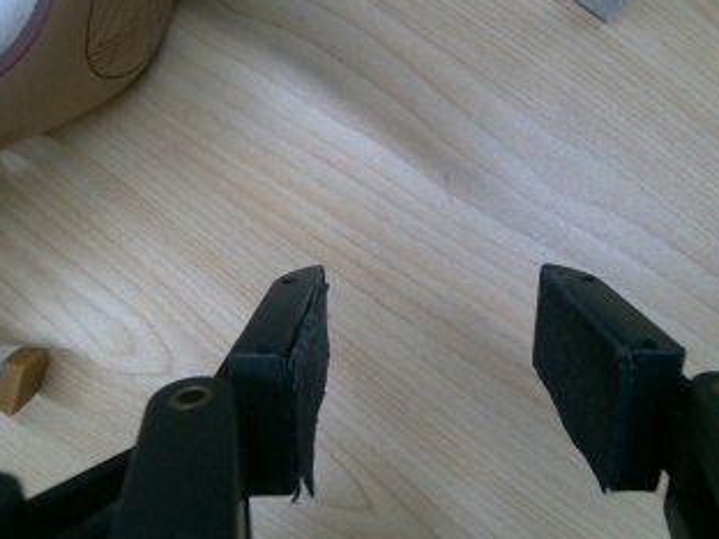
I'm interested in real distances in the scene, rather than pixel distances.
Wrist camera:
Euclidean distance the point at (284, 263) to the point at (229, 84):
6.5 centimeters
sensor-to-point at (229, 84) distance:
17.3 centimeters
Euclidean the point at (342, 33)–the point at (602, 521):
18.6 centimeters
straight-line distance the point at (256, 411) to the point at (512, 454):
11.6 centimeters
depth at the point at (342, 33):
17.6 centimeters
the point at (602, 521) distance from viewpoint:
15.7 centimeters
